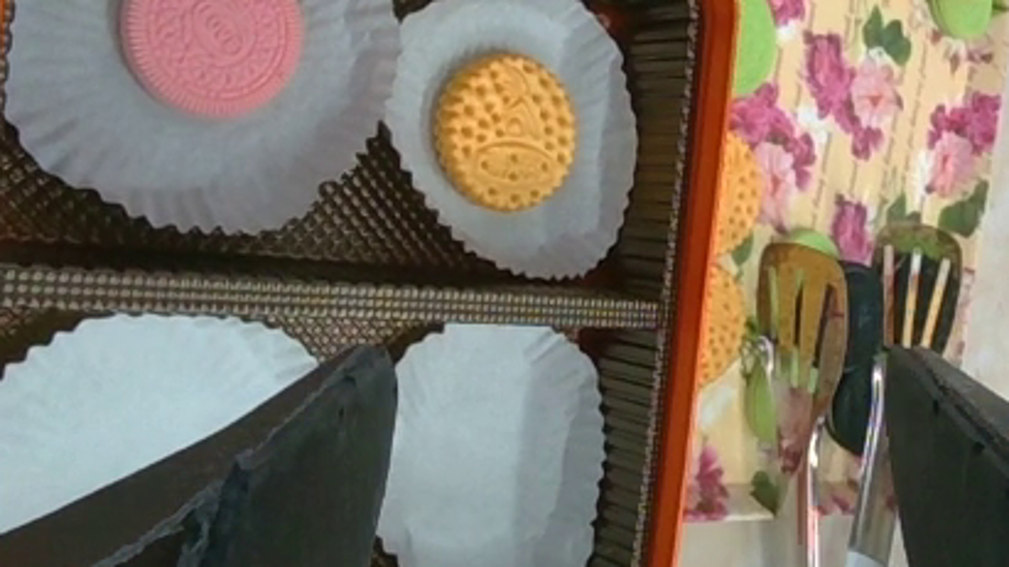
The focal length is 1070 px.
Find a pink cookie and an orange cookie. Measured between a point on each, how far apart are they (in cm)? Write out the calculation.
Pink cookie: at (209, 11), depth ~ 26.3 cm
Orange cookie: at (506, 119), depth ~ 32.3 cm
Gap in the image plane ~ 7.0 cm
Depth gap = 32.3 - 26.3 = 6.0 cm
Total distance = sqrt(gap in the image plane**2 + depth gap**2) = sqrt(7.0**2 + 6.0**2) = 9.2 cm
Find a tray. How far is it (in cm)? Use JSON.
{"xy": [35, 256], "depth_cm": 22.8}
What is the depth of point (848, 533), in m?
0.474
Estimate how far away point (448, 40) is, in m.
0.318
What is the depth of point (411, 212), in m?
0.315
